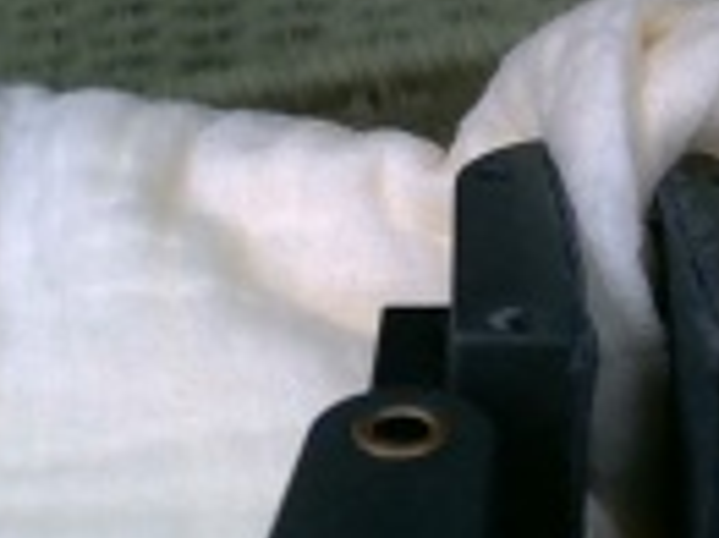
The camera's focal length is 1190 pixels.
A straight line from the surface at x=194, y=8 to the surface at x=650, y=315 would be 292 millimeters long.
A straight line from the surface at x=622, y=200 to the surface at x=430, y=13 would be 265 millimeters long.
A straight line from the surface at x=513, y=452 to the surface at x=661, y=244 would be 25 millimeters long.
From where the picture was taken, the surface at x=622, y=200 is about 94 millimeters away.
In terms of distance to the camera, between the surface at x=194, y=8 and the surface at x=650, y=315 the larger belongs to the surface at x=194, y=8.
From the lens, the surface at x=661, y=244 is about 93 millimeters away.
Seen from the camera, the surface at x=430, y=13 lies at a depth of 349 millimeters.
Along the viewing axis, the surface at x=524, y=13 lies beyond the surface at x=513, y=452 by 268 millimeters.
